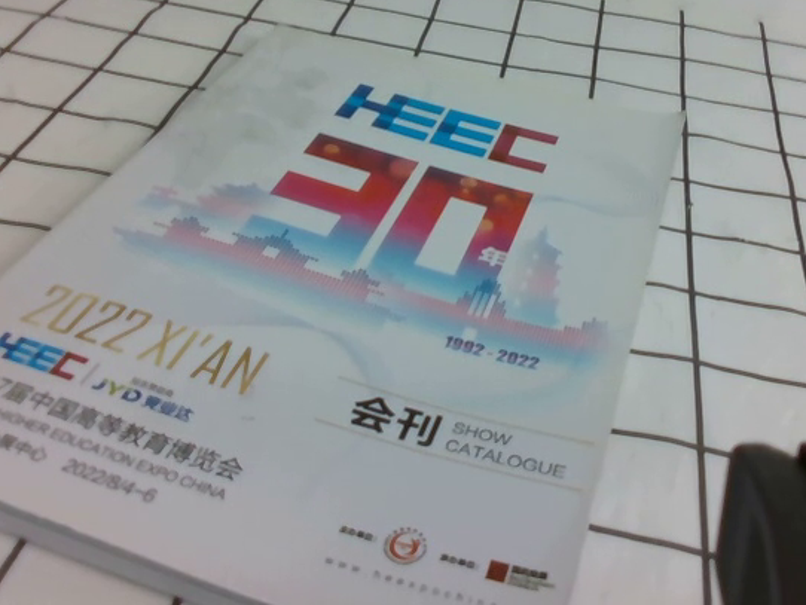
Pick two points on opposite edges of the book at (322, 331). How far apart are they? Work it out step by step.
Real span ~ 21.9 cm
Edges: (16, 263), (615, 396)
Apparent span = sqrt((615 - 16)**2 + (396 - 263)**2) = 614 px
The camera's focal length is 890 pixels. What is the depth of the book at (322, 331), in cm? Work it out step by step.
Depth = focal length * real span / apparent span = 890 * 21.9 / 614 = 31.7 cm
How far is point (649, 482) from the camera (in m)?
0.296
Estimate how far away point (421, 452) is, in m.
0.280
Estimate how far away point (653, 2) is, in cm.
57.0
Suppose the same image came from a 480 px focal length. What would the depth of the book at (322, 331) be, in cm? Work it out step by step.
Depth = focal length * real span / apparent span = 480 * 21.9 / 614 = 17.1 cm
